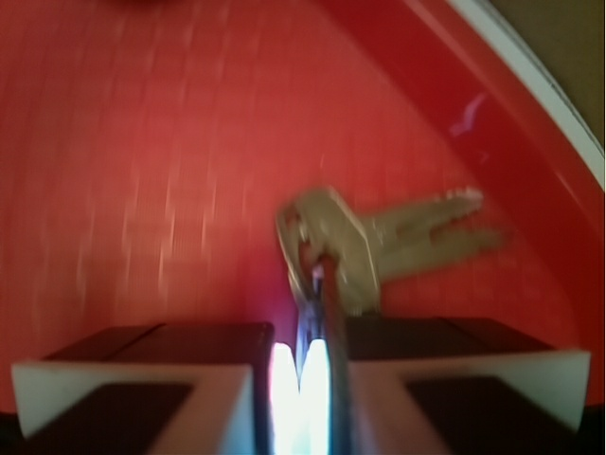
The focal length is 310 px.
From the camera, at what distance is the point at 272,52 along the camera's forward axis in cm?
8.9

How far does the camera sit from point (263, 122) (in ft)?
0.28

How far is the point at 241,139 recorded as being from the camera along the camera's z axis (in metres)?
0.08

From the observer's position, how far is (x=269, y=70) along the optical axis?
0.09m

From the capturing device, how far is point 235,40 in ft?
0.29

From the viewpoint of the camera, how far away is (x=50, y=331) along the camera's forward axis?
7.0 cm

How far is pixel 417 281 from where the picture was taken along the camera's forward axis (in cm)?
8.4

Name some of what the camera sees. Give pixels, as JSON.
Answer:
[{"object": "silver keys", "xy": [365, 247]}]
